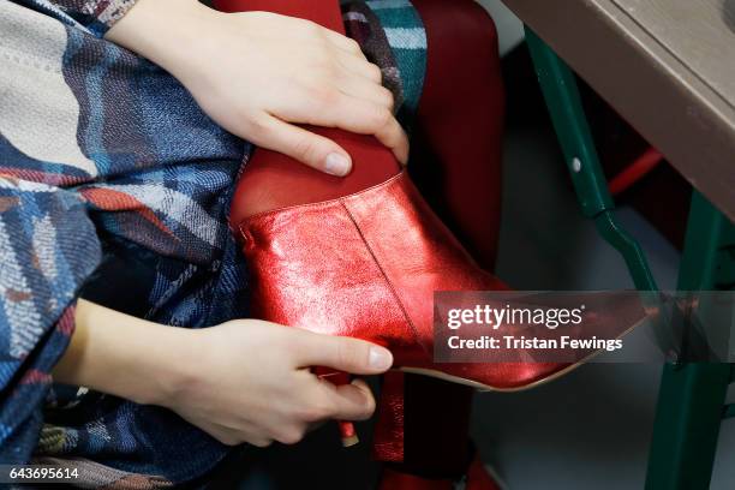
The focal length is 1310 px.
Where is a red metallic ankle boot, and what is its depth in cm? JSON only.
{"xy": [371, 276], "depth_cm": 78.6}
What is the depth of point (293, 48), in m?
0.805
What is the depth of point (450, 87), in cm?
90.5
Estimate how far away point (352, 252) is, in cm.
78.7
